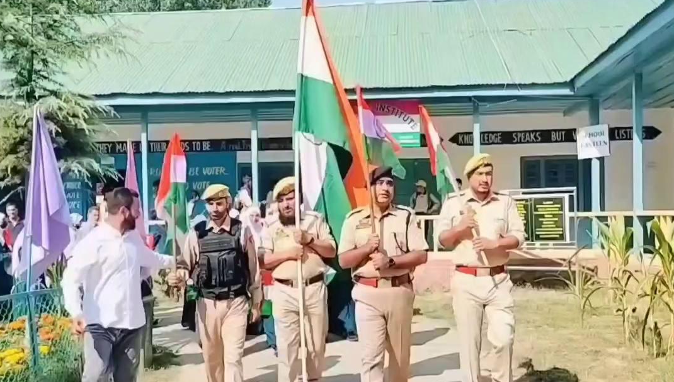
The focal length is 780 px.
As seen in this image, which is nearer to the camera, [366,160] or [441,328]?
[366,160]

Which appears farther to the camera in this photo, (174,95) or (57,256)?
(174,95)

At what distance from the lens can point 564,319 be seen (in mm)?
8804

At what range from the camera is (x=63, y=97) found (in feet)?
30.8

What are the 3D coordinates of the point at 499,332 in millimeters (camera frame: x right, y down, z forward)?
(1047, 911, 4991)

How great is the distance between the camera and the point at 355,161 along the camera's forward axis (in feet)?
16.9

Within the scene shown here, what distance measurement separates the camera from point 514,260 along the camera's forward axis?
11.3 meters

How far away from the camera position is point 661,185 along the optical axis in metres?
15.1

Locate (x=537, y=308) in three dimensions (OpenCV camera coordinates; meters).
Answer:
(2.50, 1.47, 9.69)

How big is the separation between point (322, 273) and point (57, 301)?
7.85ft

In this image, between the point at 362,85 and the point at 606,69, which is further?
the point at 362,85

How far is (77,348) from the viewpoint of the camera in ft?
20.9

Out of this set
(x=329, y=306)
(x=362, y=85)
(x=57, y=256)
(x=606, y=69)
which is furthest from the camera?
(x=362, y=85)

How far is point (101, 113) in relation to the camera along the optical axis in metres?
12.9

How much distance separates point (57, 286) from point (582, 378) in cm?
480

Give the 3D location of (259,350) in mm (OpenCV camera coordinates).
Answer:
(-783, 1618, 7932)

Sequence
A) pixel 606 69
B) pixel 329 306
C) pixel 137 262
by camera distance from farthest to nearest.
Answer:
pixel 606 69
pixel 329 306
pixel 137 262

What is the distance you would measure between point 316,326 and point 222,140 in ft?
34.3

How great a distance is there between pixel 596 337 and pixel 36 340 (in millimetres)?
5131

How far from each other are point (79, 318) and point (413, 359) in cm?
368

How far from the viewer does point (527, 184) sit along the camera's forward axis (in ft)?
50.1

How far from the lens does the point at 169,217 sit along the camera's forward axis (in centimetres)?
865

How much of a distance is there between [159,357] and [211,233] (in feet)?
8.29
